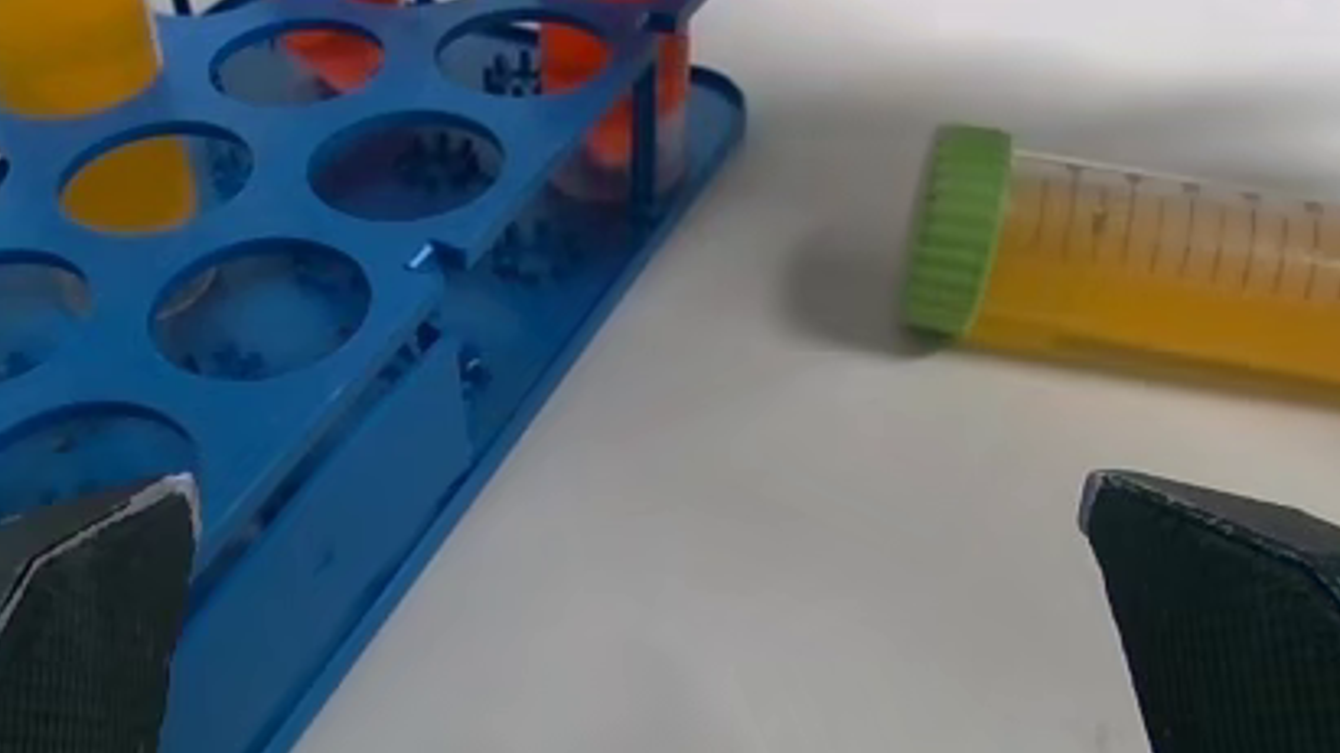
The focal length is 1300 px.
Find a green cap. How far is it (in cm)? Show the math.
Pixel: (960, 213)
Opposite edges: (932, 335), (980, 128)
Size in pixels = √((980 - 932)² + (335 - 128)²) = 212 px
Physical size ≈ 3.4 cm
Depth = focal length × physical size / size in pixels = 1300 × 3.4 / 212 = 20.8 cm
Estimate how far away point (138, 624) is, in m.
0.088
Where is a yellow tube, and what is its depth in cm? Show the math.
Pixel: (1048, 255)
Opposite edges: (1231, 369), (1264, 196)
Size in pixels = √((1264 - 1231)² + (369 - 196)²) = 176 px
Physical size ≈ 2.7 cm
Depth = focal length × physical size / size in pixels = 1300 × 2.7 / 176 = 19.9 cm
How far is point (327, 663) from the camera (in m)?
0.170
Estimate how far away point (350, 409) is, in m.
0.158
